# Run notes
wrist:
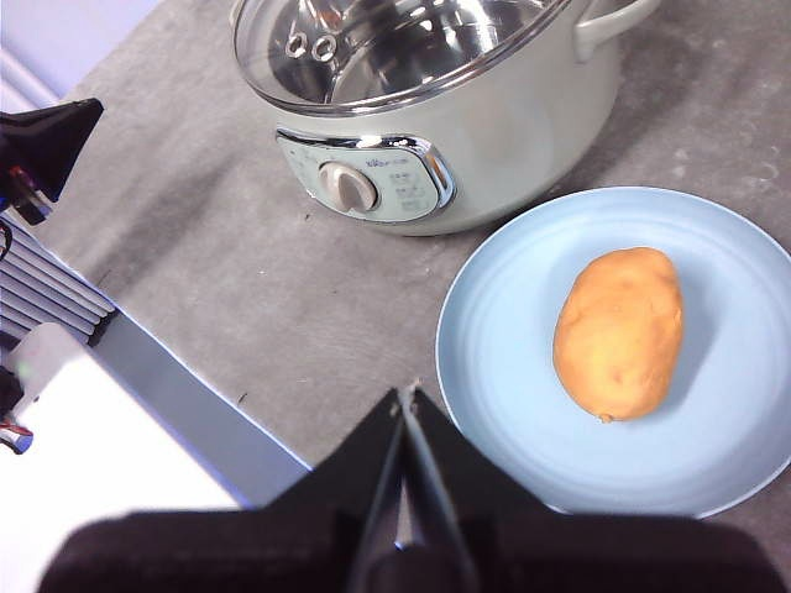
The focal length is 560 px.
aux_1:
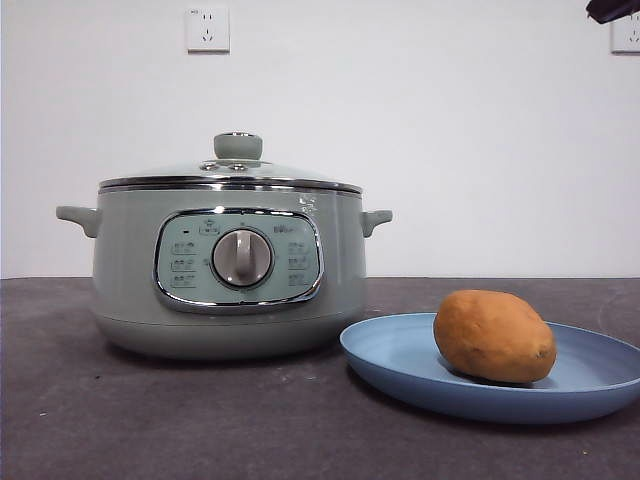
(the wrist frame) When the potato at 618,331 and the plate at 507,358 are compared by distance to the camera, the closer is the potato.
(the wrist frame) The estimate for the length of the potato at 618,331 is 3.5 inches.
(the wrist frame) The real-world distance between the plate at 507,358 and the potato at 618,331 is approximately 3.4 inches.
